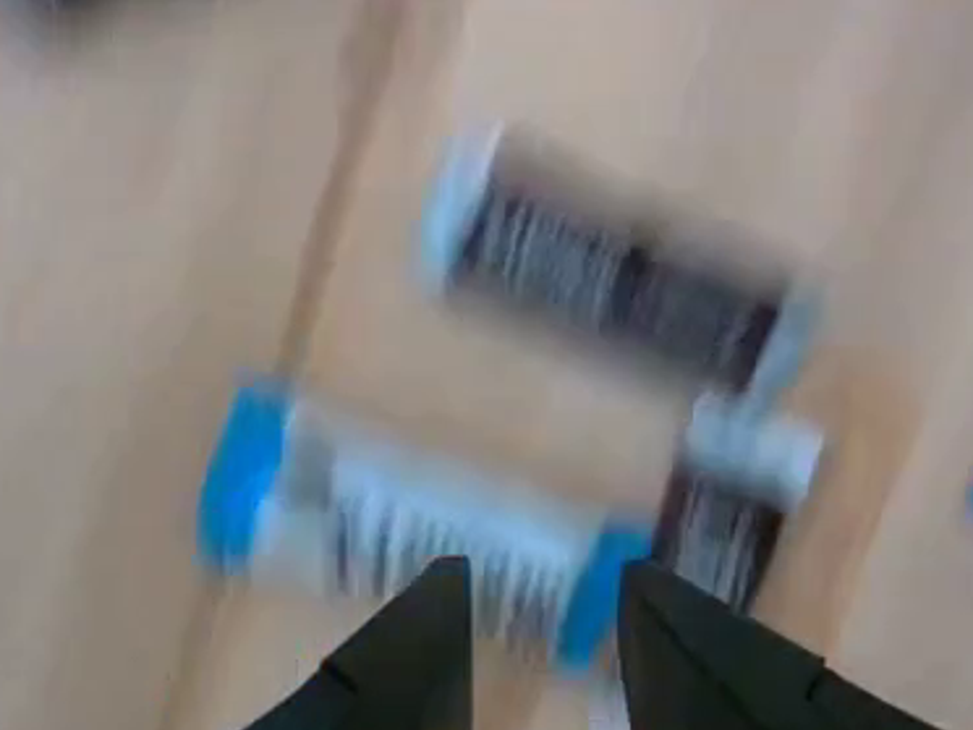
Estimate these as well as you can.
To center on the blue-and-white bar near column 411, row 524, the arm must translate left.
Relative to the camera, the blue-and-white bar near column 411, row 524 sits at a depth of 0.18 m.
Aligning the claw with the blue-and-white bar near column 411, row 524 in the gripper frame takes 0.02 m left and 0.02 m down.
